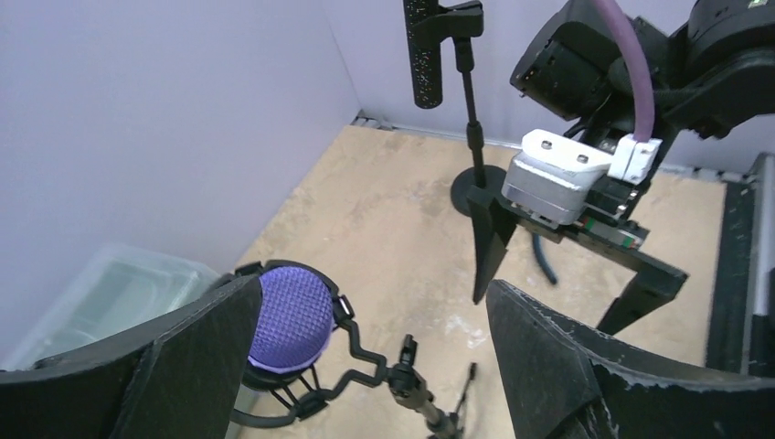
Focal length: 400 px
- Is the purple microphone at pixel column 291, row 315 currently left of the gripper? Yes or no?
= yes
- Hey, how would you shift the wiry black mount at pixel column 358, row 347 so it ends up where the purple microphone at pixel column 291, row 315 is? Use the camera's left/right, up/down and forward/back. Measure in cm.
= 3 to the left / 4 up / 7 back
